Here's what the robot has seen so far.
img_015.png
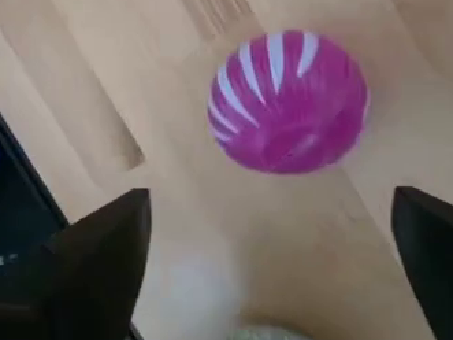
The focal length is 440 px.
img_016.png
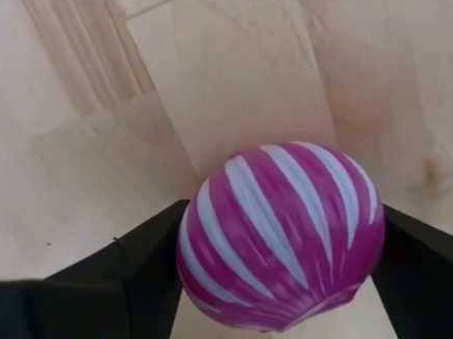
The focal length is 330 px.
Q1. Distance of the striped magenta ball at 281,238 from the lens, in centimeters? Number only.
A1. 6.4

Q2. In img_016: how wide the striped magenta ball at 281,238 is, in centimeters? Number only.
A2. 4.9

